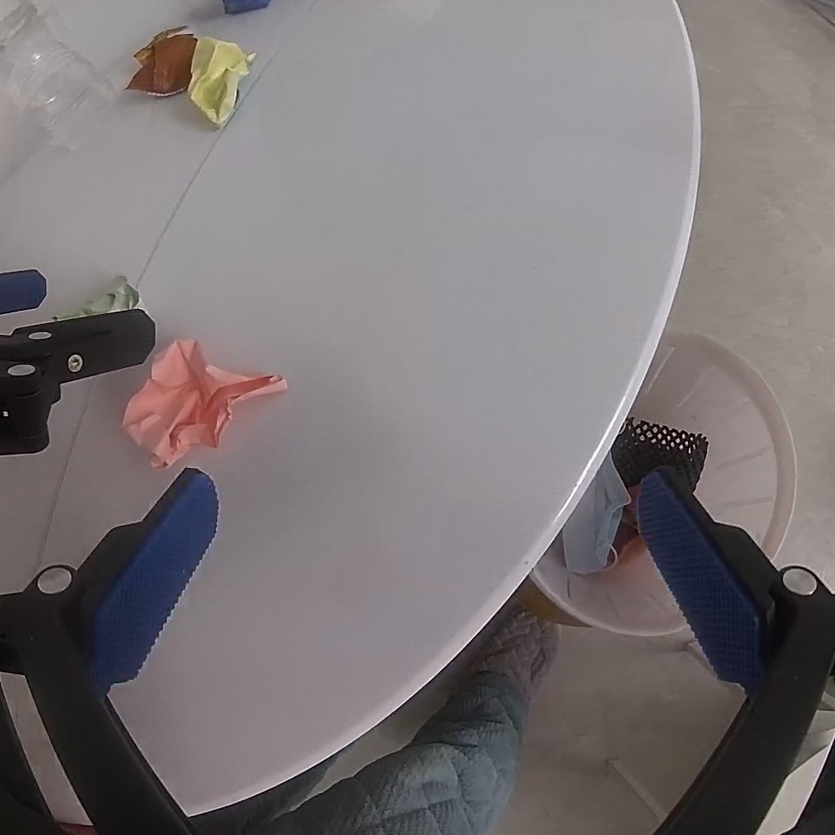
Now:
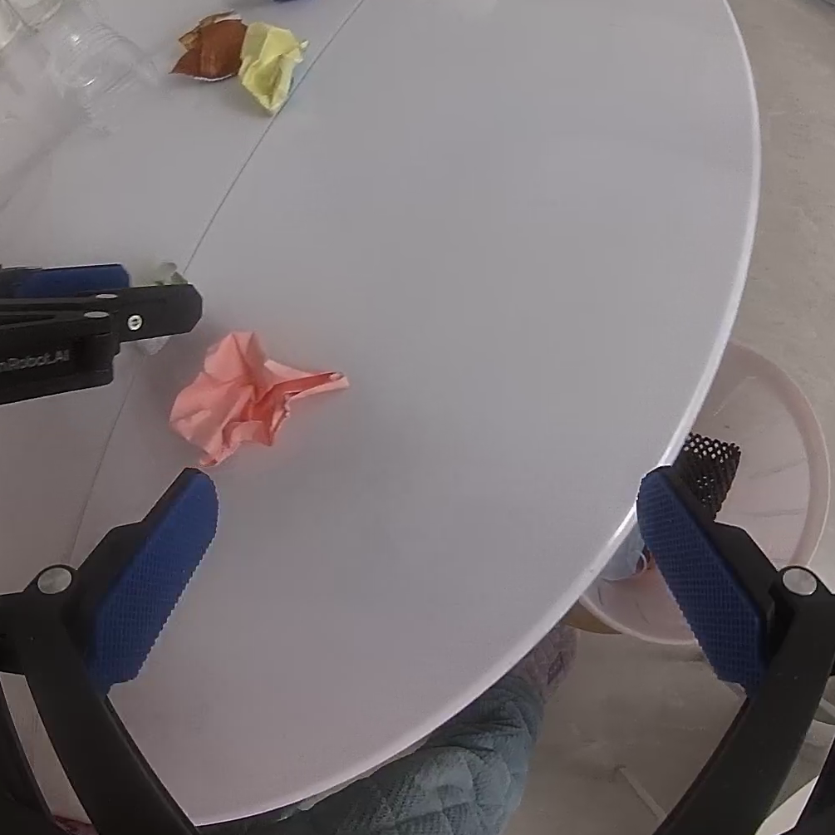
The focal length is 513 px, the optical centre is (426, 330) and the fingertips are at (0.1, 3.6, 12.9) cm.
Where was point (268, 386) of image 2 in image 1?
[211, 391]
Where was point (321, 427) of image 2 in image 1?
[264, 428]
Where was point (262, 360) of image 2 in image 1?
[204, 365]
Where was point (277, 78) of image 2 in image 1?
[223, 92]
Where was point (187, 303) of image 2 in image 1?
[137, 331]
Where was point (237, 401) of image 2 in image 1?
[184, 406]
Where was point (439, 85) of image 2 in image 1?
[379, 92]
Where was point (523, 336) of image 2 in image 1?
[458, 335]
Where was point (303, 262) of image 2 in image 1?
[247, 270]
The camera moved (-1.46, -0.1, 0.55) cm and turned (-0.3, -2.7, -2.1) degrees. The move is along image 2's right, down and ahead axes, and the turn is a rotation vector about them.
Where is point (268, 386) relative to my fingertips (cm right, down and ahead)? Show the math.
Match in image 1: (211, 391)
Lens distortion: too large to triangulate
Estimated depth: about 16.7 cm
Right of the camera: about -5.3 cm
Down from the camera: about 1.9 cm
From the fingertips = (right, down, depth) - fingertips = (-5.3, 1.9, 16.7) - (0.1, 3.6, 12.9) = (-5.4, -1.7, 3.8) cm
Would the fingertips close on that exact spot? no
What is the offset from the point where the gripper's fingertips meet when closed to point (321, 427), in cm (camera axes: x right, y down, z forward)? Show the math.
Match in image 1: (264, 428)
Lens distortion: too large to triangulate
Estimated depth: about 17.8 cm
Right of the camera = (x - centre x) * depth / focal length = (321 - 426) * 17.8 / 513 = -3.6 cm
Down from the camera = (y - centre y) * depth / focal length = (427 - 330) * 17.8 / 513 = 3.4 cm
From the fingertips = (right, down, depth) - fingertips = (-3.6, 3.4, 17.8) - (0.1, 3.6, 12.9) = (-3.7, -0.2, 4.9) cm
Would the fingertips close on that exact spot? no
